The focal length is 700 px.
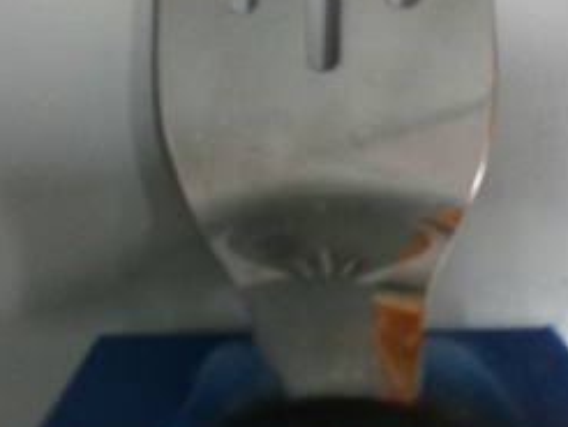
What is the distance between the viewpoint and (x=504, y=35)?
9.8cm

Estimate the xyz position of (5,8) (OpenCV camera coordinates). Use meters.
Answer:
(-0.038, -0.028, 0.095)

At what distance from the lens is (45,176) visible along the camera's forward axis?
9.3cm

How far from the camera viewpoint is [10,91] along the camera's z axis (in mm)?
93

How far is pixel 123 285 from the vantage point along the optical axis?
0.093 meters

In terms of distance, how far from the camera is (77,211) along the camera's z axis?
94 millimetres

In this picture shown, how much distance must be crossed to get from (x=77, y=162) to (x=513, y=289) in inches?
2.40

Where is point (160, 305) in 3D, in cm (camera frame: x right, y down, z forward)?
(-1.6, 1.2, 9.3)

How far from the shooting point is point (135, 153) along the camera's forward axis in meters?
0.095

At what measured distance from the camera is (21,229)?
0.093m

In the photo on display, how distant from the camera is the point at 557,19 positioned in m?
0.097

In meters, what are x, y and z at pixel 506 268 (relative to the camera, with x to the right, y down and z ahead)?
(0.030, 0.007, 0.096)

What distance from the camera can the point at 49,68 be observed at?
0.094 meters

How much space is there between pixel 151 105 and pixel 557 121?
5.5 centimetres
